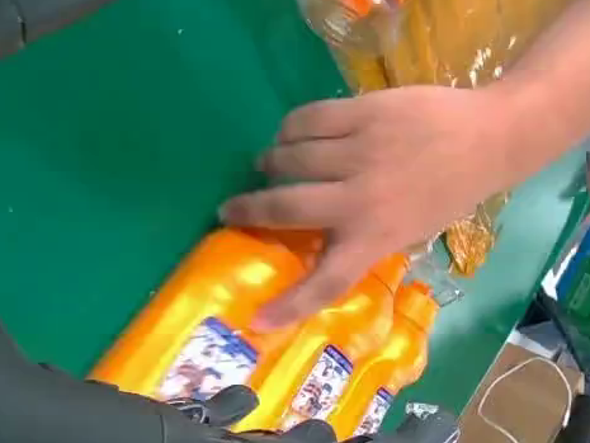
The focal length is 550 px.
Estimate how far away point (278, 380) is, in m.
0.352
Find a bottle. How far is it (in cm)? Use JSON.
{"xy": [188, 350], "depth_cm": 30.0}
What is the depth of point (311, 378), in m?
0.368
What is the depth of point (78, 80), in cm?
25.4
